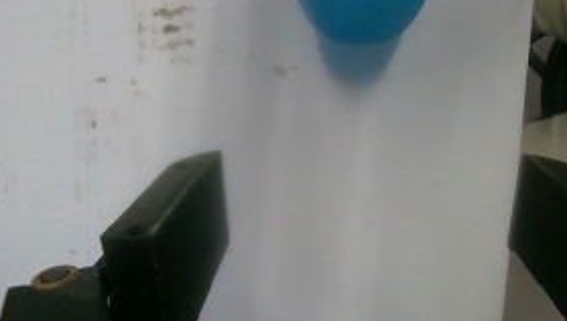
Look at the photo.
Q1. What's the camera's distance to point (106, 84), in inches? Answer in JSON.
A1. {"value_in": 12.5}

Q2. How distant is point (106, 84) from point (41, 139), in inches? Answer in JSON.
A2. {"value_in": 2.5}

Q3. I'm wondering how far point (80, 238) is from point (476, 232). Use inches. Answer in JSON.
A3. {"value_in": 11.0}

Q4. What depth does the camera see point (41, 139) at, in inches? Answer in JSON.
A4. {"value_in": 12.9}

